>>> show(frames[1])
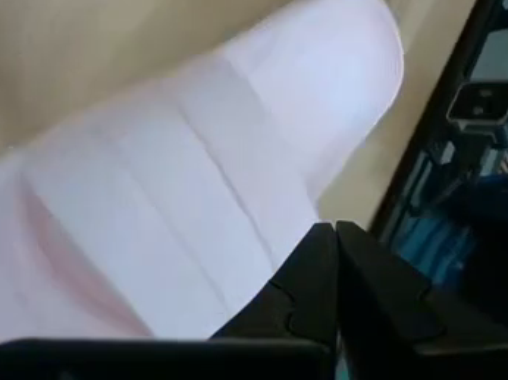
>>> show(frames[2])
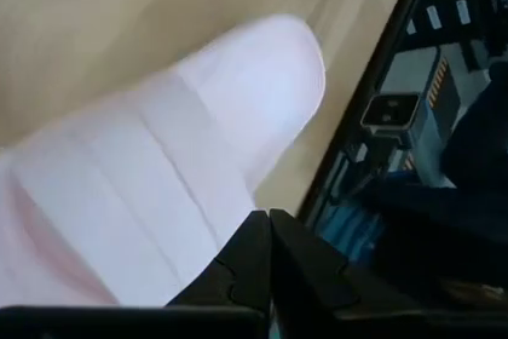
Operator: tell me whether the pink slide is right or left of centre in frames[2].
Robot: left
